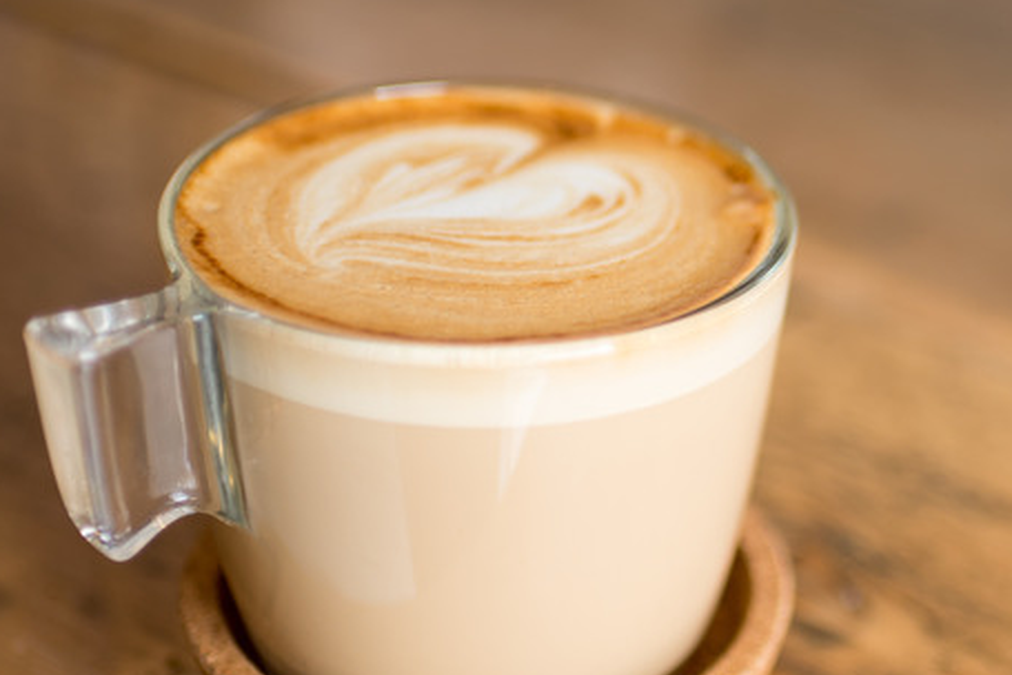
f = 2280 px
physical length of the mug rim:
3.3 inches
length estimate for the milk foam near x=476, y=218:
3.4 inches
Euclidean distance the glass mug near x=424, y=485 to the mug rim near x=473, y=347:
0.9 inches
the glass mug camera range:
11.7 inches
